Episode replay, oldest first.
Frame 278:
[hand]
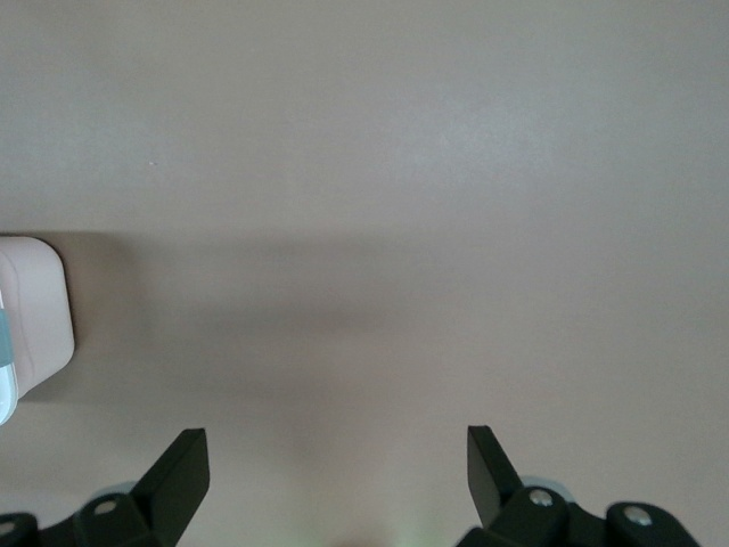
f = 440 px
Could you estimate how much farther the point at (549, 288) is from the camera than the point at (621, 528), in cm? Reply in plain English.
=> The camera's distance to the point at (549, 288) is greater than its distance to the point at (621, 528) by 47.3 cm.
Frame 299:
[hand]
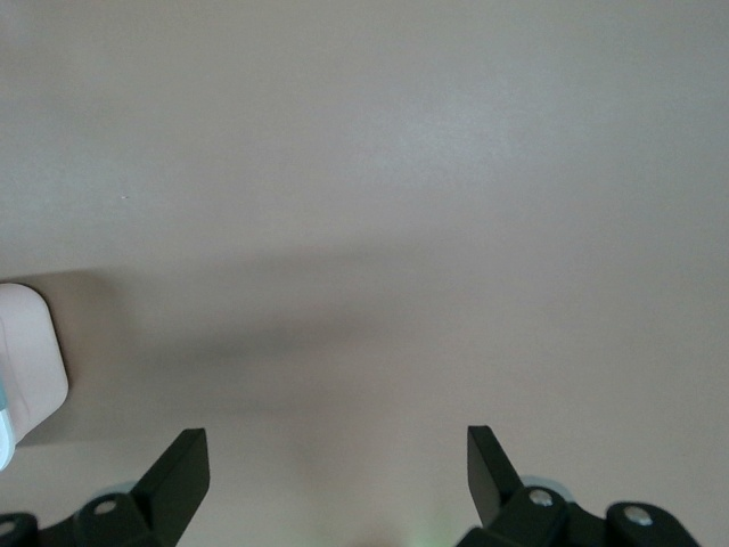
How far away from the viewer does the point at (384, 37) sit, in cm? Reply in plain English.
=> From where the picture was taken, the point at (384, 37) is about 53.2 cm away.
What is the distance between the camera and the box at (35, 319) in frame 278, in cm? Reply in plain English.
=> The camera is separated from the box at (35, 319) in frame 278 by 54.1 cm.
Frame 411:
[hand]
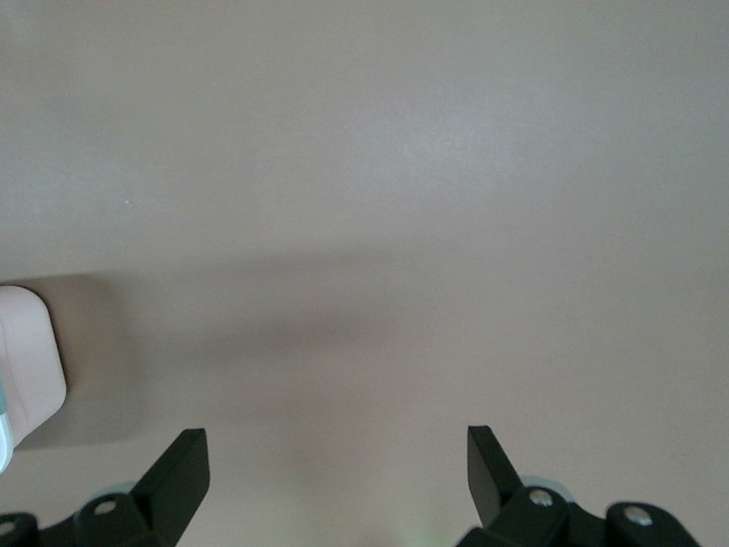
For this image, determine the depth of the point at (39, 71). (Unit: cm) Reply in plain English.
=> The point at (39, 71) appears at a camera distance of 56.0 cm.
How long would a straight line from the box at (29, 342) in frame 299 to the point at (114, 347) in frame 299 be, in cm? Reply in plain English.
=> A string stretched from the box at (29, 342) in frame 299 to the point at (114, 347) in frame 299 would measure 10.1 cm.
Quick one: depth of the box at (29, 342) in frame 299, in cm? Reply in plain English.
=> The box at (29, 342) in frame 299 appears at a camera distance of 56.0 cm.
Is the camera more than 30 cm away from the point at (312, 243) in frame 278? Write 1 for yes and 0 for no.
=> 1
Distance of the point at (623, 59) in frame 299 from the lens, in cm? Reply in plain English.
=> Relative to the camera, the point at (623, 59) in frame 299 sits at a depth of 52.3 cm.
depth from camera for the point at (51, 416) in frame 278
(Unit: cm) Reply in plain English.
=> Relative to the camera, the point at (51, 416) in frame 278 sits at a depth of 66.7 cm.
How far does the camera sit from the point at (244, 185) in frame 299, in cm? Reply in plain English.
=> The distance between the lens and the point at (244, 185) in frame 299 is 57.6 cm.
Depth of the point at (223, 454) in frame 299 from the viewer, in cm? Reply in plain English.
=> The point at (223, 454) in frame 299 sits 65.6 cm from the camera.
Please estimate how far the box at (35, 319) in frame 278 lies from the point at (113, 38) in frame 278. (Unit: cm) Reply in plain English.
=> Taking depth into account, the box at (35, 319) in frame 278 and the point at (113, 38) in frame 278 are 36.4 cm apart.
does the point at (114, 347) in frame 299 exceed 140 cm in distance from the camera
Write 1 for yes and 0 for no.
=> 0
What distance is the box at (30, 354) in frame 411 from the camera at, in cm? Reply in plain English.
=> As far as I can tell, the box at (30, 354) in frame 411 is 55.8 cm from the camera.
